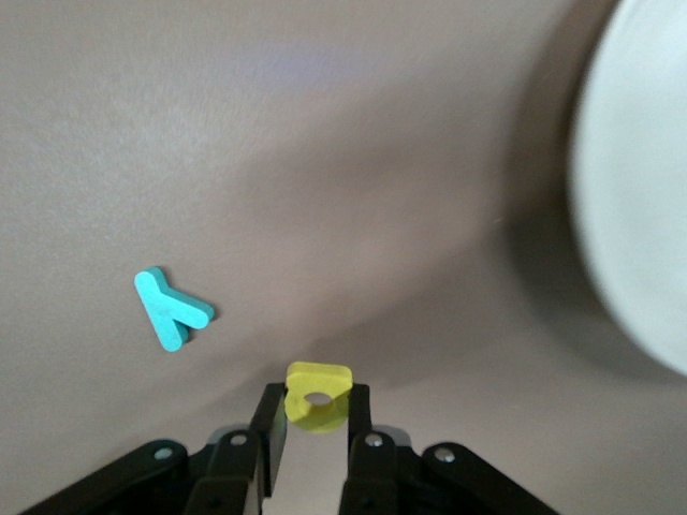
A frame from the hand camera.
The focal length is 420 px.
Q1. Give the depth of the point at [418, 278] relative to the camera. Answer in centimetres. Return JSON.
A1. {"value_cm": 17.5}

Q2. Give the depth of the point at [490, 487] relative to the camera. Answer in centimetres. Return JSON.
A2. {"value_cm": 9.7}

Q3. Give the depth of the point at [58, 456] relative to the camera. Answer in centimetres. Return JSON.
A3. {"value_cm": 18.7}

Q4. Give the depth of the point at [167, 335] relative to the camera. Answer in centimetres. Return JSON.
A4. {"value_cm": 16.8}

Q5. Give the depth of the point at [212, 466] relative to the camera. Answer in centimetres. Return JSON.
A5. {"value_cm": 10.7}

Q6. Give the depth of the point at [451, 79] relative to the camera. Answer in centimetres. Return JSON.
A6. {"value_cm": 15.5}

